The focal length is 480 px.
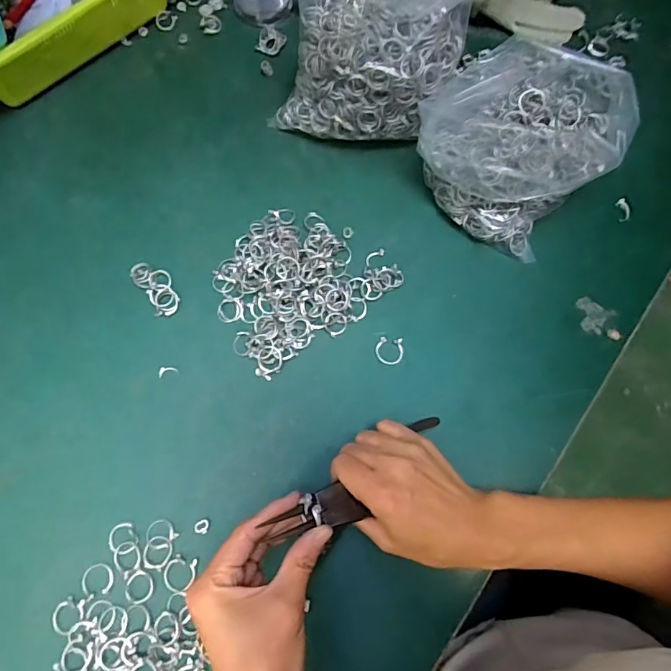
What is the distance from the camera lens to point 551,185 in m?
0.41

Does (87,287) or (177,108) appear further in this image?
(177,108)

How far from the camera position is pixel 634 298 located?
1.407 ft

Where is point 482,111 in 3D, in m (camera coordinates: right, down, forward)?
(0.124, -0.189, 0.406)

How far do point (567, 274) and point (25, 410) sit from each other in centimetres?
50.2

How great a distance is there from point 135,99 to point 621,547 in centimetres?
59.8

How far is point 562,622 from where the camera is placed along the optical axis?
15.30 inches

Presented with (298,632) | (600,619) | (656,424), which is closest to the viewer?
(298,632)

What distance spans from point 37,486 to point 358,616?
27.9 cm

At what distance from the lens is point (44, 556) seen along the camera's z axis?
1.232 feet

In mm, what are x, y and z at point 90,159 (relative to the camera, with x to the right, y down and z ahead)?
(-252, -181, 496)

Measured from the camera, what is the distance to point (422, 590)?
365 mm

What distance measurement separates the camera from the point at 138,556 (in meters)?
0.37

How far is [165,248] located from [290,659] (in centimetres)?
35.2

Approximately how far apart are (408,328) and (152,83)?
1.282 ft

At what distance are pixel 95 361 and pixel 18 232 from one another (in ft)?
0.53

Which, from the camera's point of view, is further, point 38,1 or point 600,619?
point 38,1

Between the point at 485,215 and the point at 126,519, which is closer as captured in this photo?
the point at 126,519

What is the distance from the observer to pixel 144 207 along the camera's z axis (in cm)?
47.6

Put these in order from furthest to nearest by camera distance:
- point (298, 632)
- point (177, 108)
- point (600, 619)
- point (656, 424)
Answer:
point (656, 424) → point (177, 108) → point (600, 619) → point (298, 632)

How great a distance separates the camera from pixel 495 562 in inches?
12.11

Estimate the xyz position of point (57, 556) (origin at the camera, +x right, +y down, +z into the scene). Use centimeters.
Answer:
(-21.5, 17.1, 37.3)

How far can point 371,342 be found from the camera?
42.3 cm
